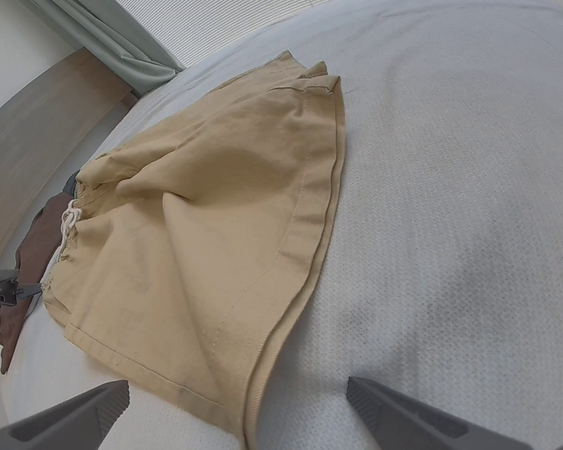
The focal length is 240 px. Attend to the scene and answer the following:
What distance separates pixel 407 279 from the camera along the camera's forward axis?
9.2 cm

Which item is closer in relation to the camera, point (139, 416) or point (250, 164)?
point (139, 416)

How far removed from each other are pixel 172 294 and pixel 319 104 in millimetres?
160

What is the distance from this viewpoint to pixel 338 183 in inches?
5.32

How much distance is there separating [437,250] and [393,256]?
0.063ft

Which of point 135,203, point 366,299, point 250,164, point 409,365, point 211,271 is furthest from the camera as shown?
point 135,203

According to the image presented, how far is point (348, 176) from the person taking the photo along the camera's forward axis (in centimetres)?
14.0

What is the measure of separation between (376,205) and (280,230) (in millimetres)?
53

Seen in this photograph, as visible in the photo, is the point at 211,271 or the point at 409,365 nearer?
the point at 409,365

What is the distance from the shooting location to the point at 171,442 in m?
0.077

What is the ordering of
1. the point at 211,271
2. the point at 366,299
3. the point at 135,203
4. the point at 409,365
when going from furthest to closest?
the point at 135,203, the point at 211,271, the point at 366,299, the point at 409,365

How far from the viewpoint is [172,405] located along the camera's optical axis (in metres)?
0.091

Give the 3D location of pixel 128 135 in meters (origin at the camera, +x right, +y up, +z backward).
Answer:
(-0.420, 0.275, -0.578)

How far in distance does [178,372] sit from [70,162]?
1.188 meters

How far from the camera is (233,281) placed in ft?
0.357

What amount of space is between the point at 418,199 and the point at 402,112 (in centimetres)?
8.1

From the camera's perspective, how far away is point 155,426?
3.34 inches

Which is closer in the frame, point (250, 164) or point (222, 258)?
point (222, 258)

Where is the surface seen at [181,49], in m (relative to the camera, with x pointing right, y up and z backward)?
(-0.469, 0.947, -1.041)

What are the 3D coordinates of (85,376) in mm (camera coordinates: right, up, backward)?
(-160, -122, -126)

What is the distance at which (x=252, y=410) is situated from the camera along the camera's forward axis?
0.064 metres

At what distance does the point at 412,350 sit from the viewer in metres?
0.075

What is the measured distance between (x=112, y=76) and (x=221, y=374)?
1.583 m
